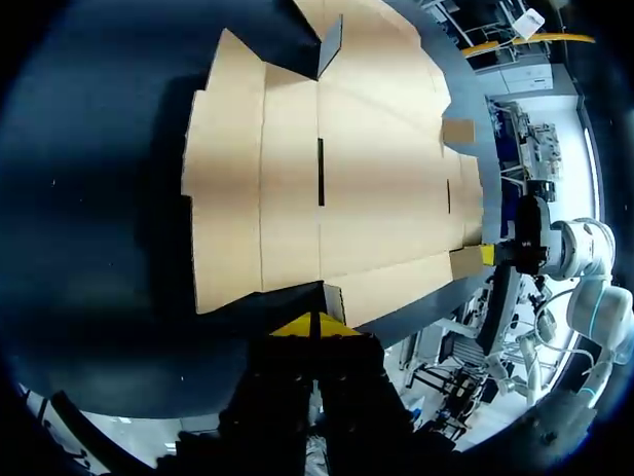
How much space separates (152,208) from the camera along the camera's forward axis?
8.3 cm

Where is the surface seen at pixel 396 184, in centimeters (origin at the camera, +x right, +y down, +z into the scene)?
(6.7, -4.5, 17.1)

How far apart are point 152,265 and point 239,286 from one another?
0.047 meters

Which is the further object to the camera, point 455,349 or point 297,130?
point 455,349

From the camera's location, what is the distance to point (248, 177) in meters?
0.099

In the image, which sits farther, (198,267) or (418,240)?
(418,240)

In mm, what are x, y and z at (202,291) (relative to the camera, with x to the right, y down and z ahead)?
(-44, 21, 75)

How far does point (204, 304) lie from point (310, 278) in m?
0.069

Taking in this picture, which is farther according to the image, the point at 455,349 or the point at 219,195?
the point at 455,349

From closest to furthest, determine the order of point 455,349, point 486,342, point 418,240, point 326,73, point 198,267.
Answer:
point 198,267, point 326,73, point 418,240, point 486,342, point 455,349

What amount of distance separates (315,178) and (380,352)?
0.101 metres

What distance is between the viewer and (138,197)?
0.255 ft

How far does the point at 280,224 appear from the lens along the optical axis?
0.118m

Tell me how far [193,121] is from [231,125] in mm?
24

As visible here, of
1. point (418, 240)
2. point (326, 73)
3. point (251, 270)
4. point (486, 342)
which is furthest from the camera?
point (486, 342)

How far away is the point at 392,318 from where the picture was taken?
187mm

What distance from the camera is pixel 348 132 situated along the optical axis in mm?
140

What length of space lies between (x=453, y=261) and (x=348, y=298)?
17.6cm

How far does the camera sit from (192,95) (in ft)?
0.277

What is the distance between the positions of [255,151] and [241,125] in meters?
0.016

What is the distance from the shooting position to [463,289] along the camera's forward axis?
11.81 inches

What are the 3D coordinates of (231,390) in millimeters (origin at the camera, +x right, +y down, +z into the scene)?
(-56, 100, 108)

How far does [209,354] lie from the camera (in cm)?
10.1
